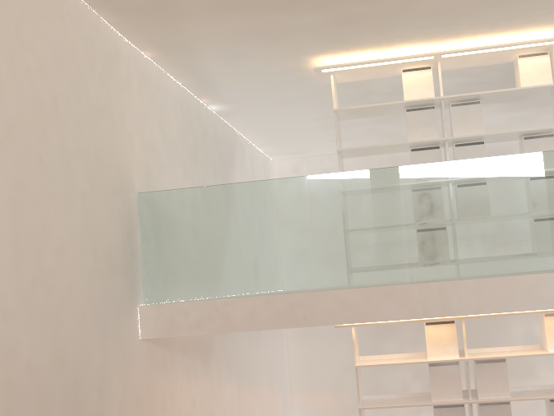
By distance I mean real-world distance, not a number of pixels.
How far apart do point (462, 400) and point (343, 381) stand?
14.3 feet

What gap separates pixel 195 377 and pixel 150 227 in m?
1.54

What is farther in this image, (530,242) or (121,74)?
(121,74)

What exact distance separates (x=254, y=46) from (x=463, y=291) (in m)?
2.39

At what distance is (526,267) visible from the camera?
14.8ft

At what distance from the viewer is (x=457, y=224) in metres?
4.62

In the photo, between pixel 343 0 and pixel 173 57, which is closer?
pixel 343 0

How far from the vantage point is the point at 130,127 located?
5.06 metres

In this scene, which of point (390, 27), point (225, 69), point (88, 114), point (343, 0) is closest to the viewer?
point (88, 114)

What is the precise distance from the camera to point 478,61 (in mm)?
5965

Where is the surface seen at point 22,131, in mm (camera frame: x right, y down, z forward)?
(-1241, -369, 3631)

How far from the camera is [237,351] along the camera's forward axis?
7.34 meters

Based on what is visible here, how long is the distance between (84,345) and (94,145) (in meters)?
1.21

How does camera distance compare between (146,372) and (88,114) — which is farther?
(146,372)

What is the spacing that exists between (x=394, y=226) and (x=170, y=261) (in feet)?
4.99

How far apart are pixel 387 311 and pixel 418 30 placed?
215cm

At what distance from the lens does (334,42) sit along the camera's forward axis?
551 cm

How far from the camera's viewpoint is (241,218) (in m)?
4.89

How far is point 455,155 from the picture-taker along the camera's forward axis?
5.82 metres

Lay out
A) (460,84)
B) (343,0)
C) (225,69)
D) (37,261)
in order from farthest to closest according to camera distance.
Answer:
(460,84)
(225,69)
(343,0)
(37,261)

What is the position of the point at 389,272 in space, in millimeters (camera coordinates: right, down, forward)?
(726, 417, 4676)

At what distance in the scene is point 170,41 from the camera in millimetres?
5252

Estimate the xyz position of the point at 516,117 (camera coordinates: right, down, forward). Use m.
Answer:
(2.86, -1.08, 8.65)
